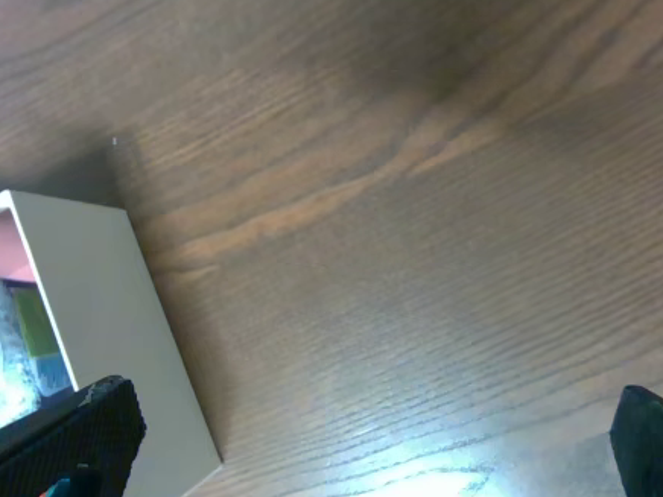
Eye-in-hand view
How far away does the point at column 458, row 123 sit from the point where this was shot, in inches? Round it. 12 inches or so.
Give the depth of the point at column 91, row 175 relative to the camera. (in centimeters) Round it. 37 centimeters, roughly.
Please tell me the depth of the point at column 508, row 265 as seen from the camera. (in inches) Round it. Looks like 11 inches.
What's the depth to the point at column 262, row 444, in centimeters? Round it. 32 centimeters.
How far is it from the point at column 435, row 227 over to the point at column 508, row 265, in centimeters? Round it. Straight line: 5 centimeters.
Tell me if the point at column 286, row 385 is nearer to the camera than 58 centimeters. yes
